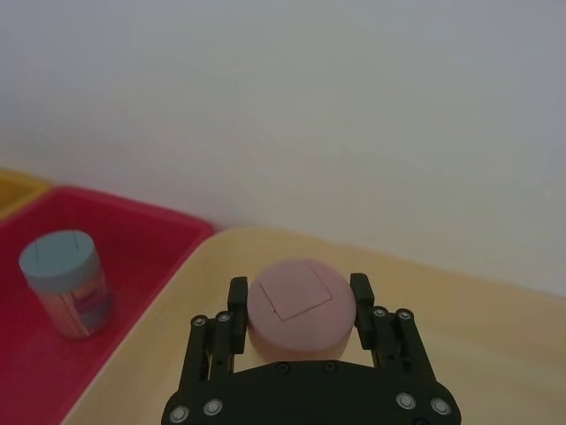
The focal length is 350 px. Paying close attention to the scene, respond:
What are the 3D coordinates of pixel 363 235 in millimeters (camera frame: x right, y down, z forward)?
(62, 18, 275)

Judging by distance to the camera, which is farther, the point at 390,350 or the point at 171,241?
the point at 171,241

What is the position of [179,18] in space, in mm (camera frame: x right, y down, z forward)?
(-70, -128, 227)

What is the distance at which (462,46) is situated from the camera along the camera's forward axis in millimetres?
178

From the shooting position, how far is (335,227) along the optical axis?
0.281 meters

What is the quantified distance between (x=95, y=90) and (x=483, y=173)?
0.302m

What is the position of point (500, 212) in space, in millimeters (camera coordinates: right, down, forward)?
(140, 0, 223)

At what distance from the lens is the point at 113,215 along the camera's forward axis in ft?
1.107

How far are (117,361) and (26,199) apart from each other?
21.6cm

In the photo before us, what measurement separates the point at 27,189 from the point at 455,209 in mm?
391

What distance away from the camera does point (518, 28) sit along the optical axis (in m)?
0.165

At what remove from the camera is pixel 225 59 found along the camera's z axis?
0.763ft

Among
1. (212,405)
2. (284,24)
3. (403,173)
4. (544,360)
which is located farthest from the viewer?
(544,360)

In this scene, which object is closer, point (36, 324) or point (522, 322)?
point (522, 322)

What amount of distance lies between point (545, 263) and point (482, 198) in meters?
0.066

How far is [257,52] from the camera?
221mm

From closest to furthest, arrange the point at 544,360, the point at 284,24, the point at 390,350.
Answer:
the point at 390,350
the point at 284,24
the point at 544,360

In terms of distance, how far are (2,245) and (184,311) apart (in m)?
0.175

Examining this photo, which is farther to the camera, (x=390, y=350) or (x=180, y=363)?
(x=180, y=363)

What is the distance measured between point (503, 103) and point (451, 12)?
56 mm

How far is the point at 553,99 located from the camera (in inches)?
6.95

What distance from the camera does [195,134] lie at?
279 millimetres

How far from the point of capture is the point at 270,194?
288 millimetres
